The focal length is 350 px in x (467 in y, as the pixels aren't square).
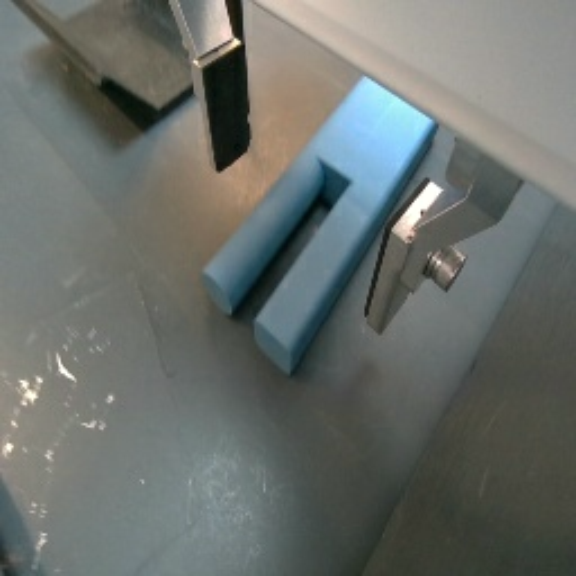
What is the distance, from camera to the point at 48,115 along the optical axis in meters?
0.229

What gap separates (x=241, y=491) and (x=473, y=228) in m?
0.106

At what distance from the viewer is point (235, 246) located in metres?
0.160

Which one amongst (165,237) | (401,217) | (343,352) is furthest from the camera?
(165,237)

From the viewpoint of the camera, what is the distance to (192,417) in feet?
0.482

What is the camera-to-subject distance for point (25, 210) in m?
0.195

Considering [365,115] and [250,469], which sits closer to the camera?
[250,469]

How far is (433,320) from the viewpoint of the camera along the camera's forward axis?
165mm

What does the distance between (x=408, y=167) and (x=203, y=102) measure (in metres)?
0.107

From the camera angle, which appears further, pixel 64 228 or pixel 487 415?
pixel 64 228

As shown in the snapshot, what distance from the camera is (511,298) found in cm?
15.9

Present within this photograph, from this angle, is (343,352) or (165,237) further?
(165,237)

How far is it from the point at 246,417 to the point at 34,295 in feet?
0.381

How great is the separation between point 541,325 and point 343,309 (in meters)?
0.080

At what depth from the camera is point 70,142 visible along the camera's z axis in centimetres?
21.7

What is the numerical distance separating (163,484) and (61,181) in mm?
150

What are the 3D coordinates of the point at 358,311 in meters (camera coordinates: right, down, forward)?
(0.037, 0.008, 0.168)

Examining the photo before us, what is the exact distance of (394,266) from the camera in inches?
4.60

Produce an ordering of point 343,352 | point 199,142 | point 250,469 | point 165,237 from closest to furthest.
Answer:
point 250,469, point 343,352, point 165,237, point 199,142

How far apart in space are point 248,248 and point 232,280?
0.55 inches

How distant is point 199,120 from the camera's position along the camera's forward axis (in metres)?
0.226

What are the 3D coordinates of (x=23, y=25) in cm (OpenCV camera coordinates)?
(-20.2, -15.4, 27.4)

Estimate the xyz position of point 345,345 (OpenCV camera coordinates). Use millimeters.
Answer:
(29, 20, 161)
